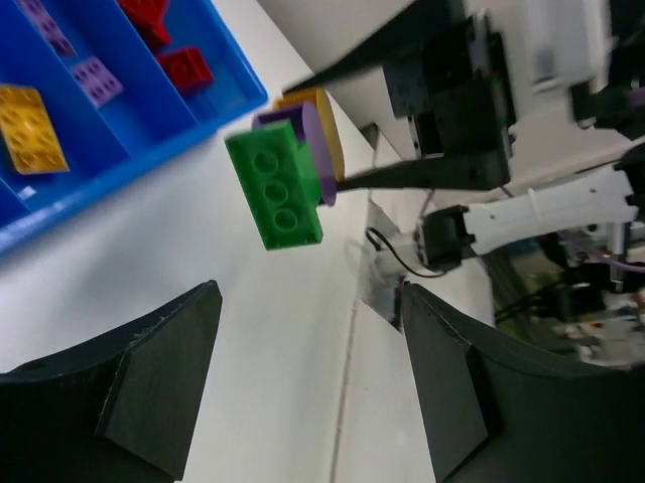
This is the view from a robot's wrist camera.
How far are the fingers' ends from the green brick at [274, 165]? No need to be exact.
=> ~3 inches
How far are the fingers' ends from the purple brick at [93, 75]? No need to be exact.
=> ~12 inches
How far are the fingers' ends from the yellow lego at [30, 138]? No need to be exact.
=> ~10 inches
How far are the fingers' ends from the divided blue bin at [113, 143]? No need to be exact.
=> ~9 inches
